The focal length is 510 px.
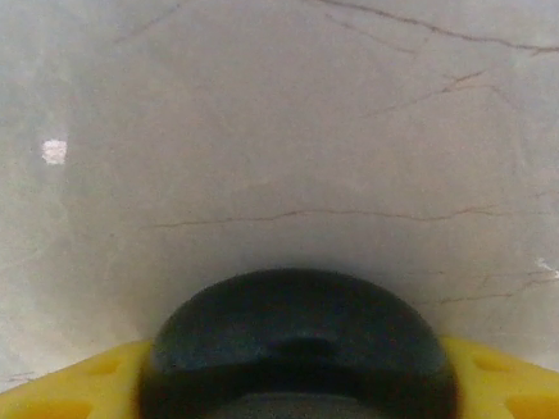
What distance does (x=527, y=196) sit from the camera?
7.2 centimetres

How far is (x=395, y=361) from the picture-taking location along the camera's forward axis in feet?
0.228

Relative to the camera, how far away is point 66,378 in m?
0.078

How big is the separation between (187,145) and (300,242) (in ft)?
0.076

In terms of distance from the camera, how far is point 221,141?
0.066 m

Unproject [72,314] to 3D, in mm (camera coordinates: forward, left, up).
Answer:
(90, 36, -18)

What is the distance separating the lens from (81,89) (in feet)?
0.202

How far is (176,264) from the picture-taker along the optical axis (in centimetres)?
8.1

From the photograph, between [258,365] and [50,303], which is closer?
[258,365]

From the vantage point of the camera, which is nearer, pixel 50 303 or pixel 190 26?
pixel 190 26

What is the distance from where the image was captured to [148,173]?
0.229 feet

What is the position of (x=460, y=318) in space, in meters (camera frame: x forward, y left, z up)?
(0.089, -0.032, -0.019)

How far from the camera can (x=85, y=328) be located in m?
0.092

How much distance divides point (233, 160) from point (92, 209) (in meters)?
0.023

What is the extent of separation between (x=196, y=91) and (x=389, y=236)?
36 millimetres

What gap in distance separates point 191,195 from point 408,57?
0.114 ft

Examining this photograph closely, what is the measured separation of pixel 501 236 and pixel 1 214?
2.96 inches

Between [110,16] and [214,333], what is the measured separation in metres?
0.043

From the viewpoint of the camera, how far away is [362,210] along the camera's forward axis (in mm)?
74

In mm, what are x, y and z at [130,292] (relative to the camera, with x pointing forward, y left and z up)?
(86, 25, -14)
